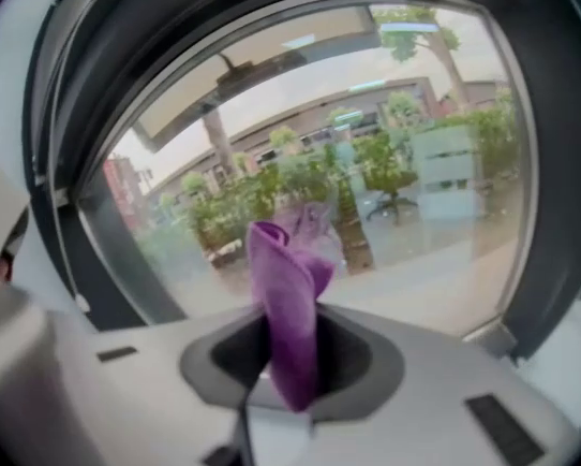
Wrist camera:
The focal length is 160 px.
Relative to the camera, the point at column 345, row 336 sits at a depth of 7 centimetres.
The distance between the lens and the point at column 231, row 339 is 6 centimetres.
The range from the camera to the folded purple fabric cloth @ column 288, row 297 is 8 centimetres.
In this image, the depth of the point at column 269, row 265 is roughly 9 centimetres.
